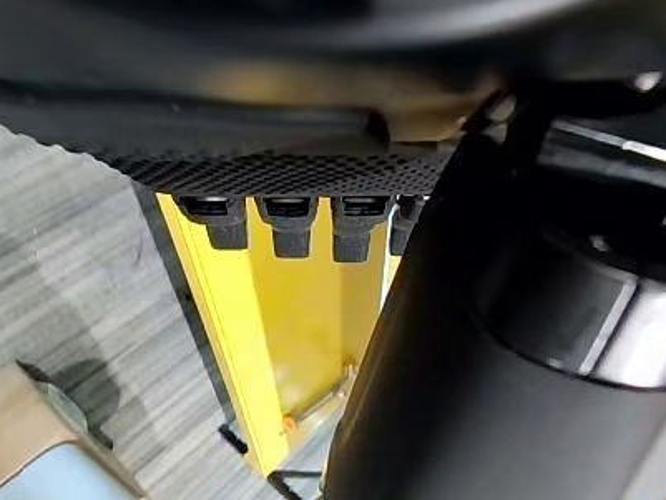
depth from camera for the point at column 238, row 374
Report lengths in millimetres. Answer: About 931 millimetres.
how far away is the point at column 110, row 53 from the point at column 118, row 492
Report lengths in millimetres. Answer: Best guess: 739 millimetres.
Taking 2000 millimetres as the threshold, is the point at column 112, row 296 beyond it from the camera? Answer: nope
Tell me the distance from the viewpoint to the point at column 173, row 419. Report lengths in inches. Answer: That's 44.9 inches.
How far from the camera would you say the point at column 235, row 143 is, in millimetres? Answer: Its depth is about 67 millimetres.
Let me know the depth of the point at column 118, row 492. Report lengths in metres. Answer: Looks like 0.649 metres.
